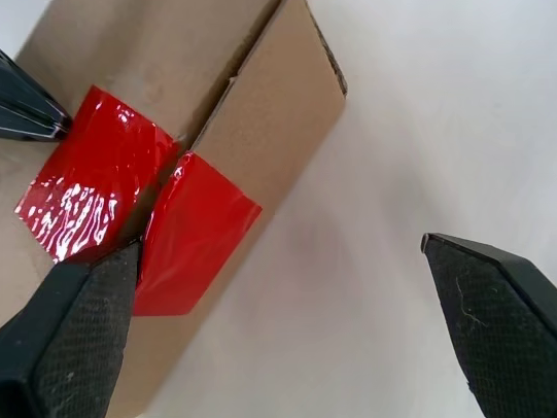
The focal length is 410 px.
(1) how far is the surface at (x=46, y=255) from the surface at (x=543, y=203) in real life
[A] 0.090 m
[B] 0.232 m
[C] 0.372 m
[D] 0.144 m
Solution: D
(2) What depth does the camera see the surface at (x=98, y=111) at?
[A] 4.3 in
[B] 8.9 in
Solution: A
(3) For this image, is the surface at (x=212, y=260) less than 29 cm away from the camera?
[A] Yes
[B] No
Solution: A
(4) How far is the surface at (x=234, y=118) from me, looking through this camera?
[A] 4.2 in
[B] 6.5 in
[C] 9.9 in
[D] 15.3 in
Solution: A
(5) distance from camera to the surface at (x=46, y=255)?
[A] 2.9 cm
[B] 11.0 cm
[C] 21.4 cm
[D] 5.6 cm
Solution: B
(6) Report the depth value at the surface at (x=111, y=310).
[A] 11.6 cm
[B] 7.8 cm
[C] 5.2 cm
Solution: B
